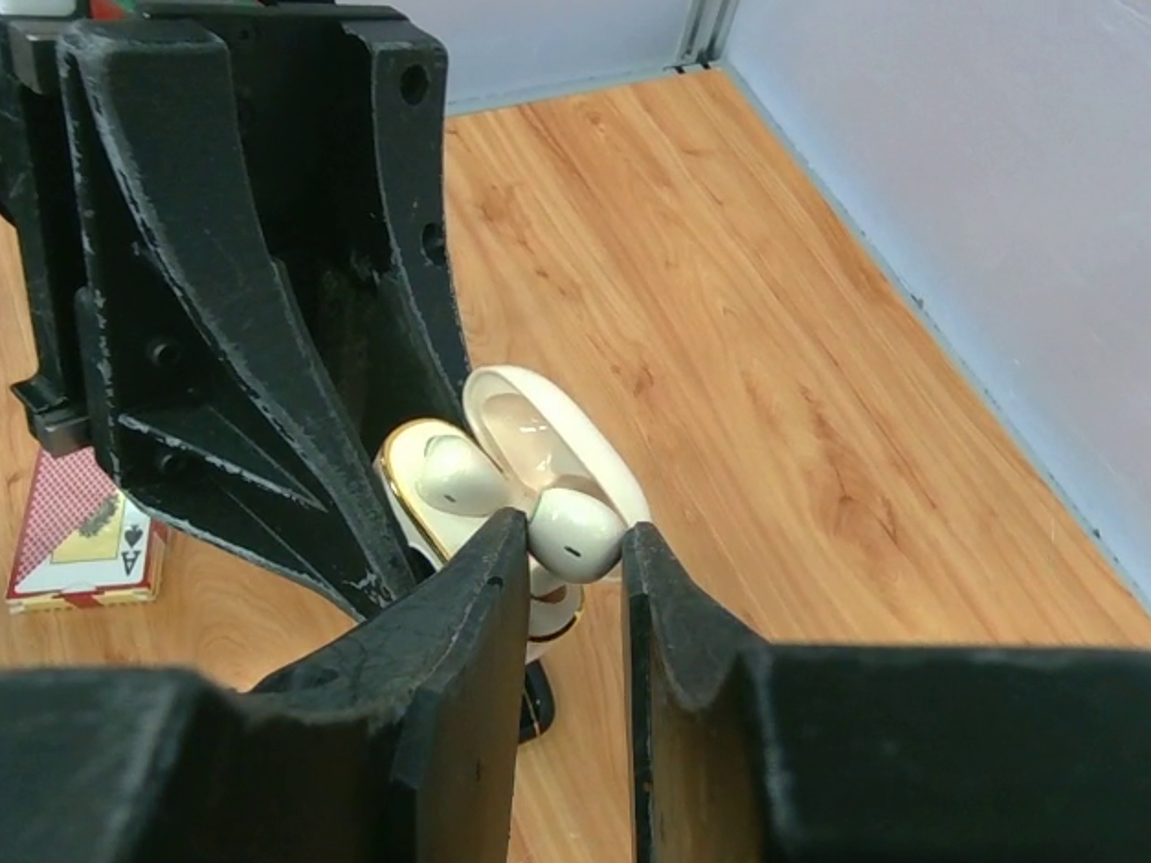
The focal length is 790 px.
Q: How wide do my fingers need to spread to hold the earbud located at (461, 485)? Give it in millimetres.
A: 17 millimetres
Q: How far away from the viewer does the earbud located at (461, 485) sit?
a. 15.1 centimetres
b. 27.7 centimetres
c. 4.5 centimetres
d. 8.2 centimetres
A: a
